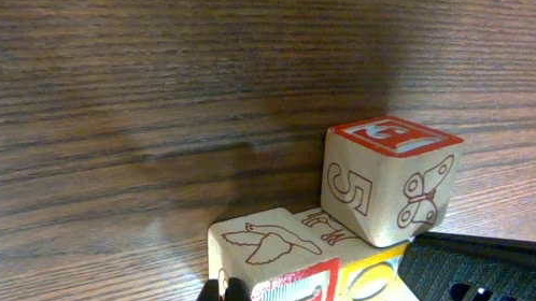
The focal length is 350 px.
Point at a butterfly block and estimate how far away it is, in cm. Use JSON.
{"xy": [392, 158], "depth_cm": 9.7}
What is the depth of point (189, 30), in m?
0.089
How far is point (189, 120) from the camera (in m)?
0.099
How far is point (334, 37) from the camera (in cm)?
10.7
